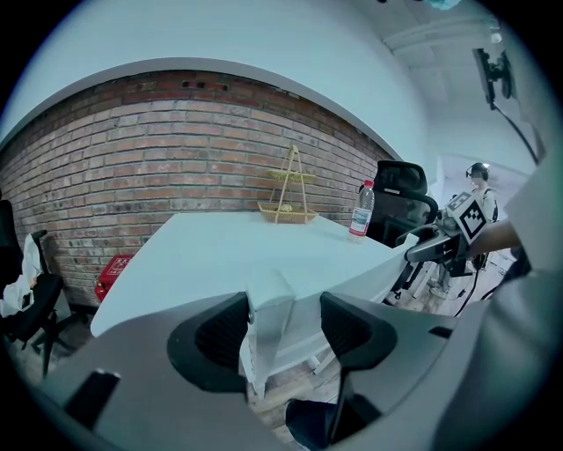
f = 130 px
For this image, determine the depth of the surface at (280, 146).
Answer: Roughly 25.6 inches
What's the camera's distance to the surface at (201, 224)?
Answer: Roughly 17.7 inches
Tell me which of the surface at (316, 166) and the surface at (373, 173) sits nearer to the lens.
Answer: The surface at (316, 166)
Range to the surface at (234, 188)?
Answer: Roughly 24.7 inches
